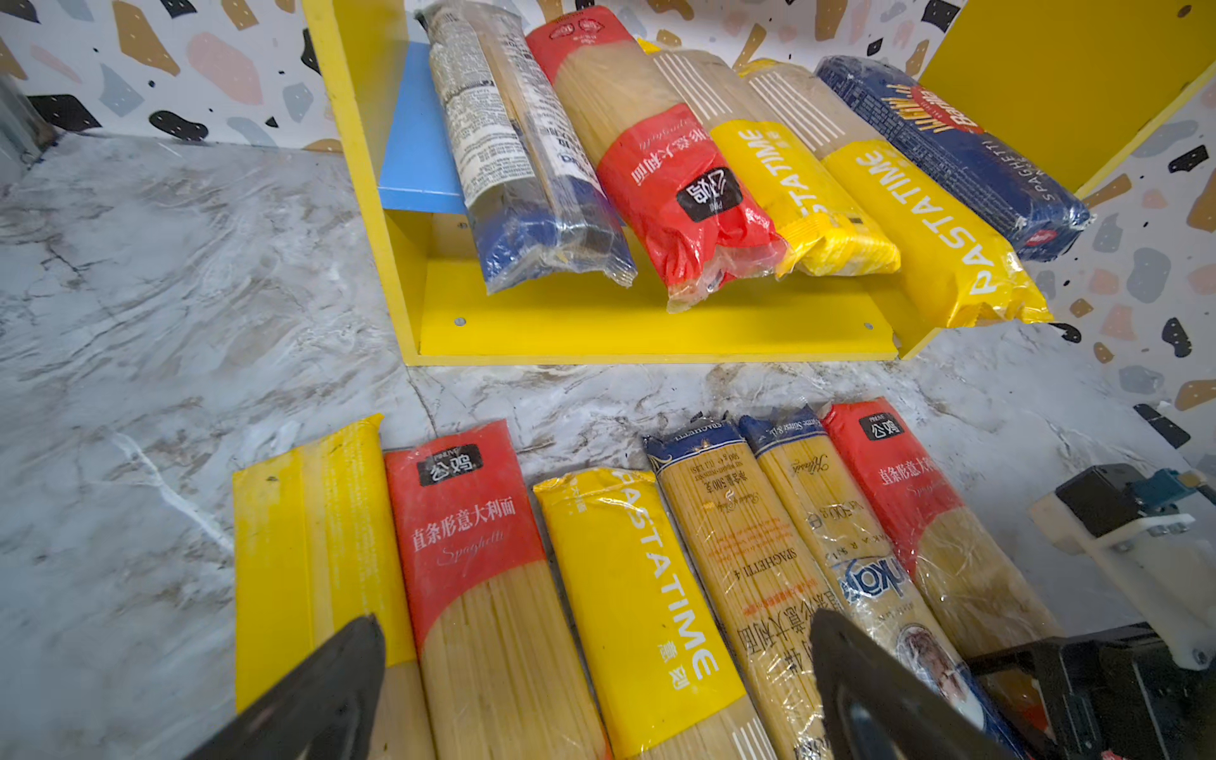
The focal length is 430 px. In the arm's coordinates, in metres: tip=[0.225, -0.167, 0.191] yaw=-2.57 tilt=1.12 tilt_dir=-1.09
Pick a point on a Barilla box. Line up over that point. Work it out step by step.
Barilla box: at (1036, 215)
Where the gripper would land: (537, 705)
Offset right in the picture ≈ 0.295 m
Offset up in the picture ≈ 0.244 m
Picture right, in the arm's axes = (cos(yaw), sin(yaw)) = (cos(-2.57), sin(-2.57)) = (-0.841, -0.541)
Picture up, in the arm's axes = (-sin(yaw), cos(yaw)) = (0.541, -0.841)
Move = offset right × picture right + offset up × picture up = 0.295 × (-0.841, -0.541) + 0.244 × (0.541, -0.841) = (-0.116, -0.365) m
New position = tip + move = (0.225, -0.167) + (-0.116, -0.365) = (0.109, -0.532) m
Length of the move = √((-0.116)² + (-0.365)²) = 0.383 m
Lined up before the move (within 0.02 m)? 0.383 ≥ 0.02, so no
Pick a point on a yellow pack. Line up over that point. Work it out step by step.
Yellow pack: at (964, 280)
Where the gripper would land: (537, 705)
Offset right in the picture ≈ 0.214 m
Offset up in the picture ≈ 0.179 m
Picture right, in the arm's axes = (cos(yaw), sin(yaw)) = (cos(-2.57), sin(-2.57)) = (-0.841, -0.541)
Picture up, in the arm's axes = (-sin(yaw), cos(yaw)) = (0.541, -0.841)
Move = offset right × picture right + offset up × picture up = 0.214 × (-0.841, -0.541) + 0.179 × (0.541, -0.841) = (-0.083, -0.266) m
New position = tip + move = (0.225, -0.167) + (-0.083, -0.266) = (0.142, -0.433) m
Length of the move = √((-0.083)² + (-0.266)²) = 0.279 m
Lined up before the move (within 0.02 m)? 0.279 ≥ 0.02, so no
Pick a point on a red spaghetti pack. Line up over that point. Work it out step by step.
Red spaghetti pack: at (673, 188)
Where the gripper would land: (537, 705)
Offset right in the picture ≈ 0.043 m
Offset up in the picture ≈ 0.204 m
Picture right, in the arm's axes = (cos(yaw), sin(yaw)) = (cos(-2.57), sin(-2.57)) = (-0.841, -0.541)
Picture up, in the arm's axes = (-sin(yaw), cos(yaw)) = (0.541, -0.841)
Move = offset right × picture right + offset up × picture up = 0.043 × (-0.841, -0.541) + 0.204 × (0.541, -0.841) = (0.074, -0.195) m
New position = tip + move = (0.225, -0.167) + (0.074, -0.195) = (0.299, -0.362) m
Length of the move = √(0.074² + (-0.195)²) = 0.209 m
Lined up before the move (within 0.02 m)? 0.209 ≥ 0.02, so no
